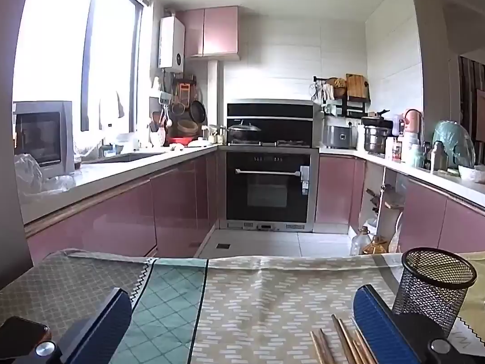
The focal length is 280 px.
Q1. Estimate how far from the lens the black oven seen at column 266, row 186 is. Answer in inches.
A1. Close to 99.6 in.

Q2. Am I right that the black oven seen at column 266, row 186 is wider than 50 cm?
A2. yes

